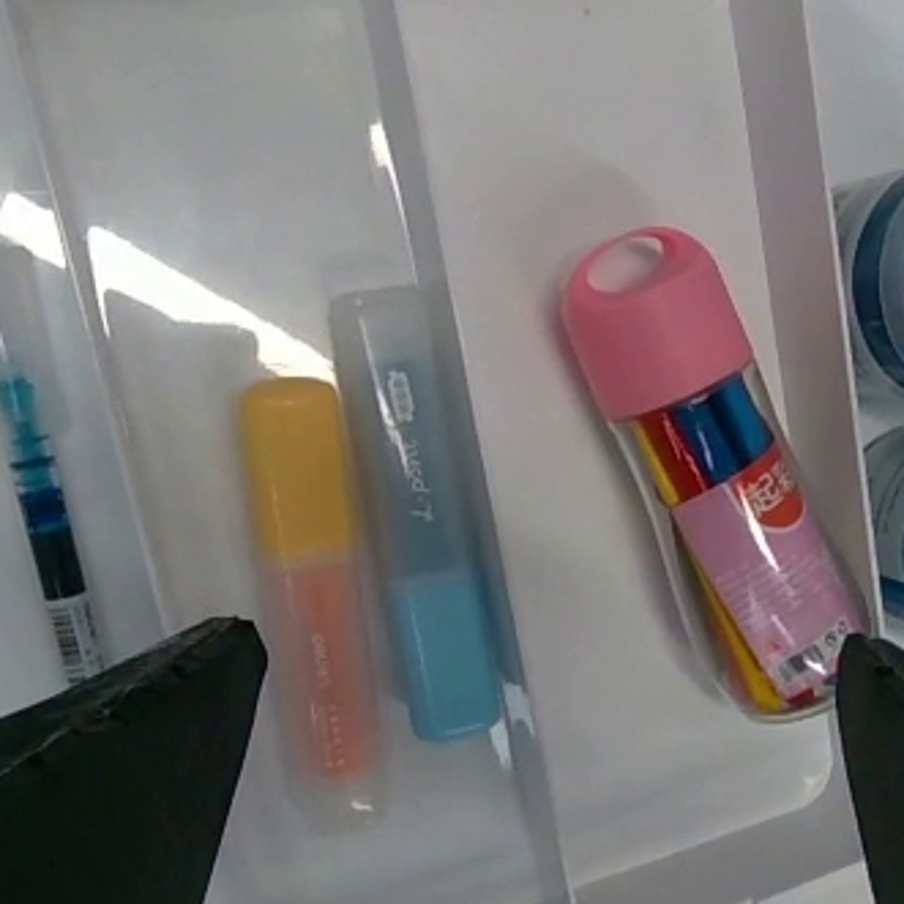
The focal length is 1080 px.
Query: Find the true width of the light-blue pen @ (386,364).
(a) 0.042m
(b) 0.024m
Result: (b) 0.024m
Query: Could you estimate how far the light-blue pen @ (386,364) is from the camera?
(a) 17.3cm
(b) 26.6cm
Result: (b) 26.6cm
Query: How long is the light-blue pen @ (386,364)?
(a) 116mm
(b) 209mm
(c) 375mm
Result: (a) 116mm
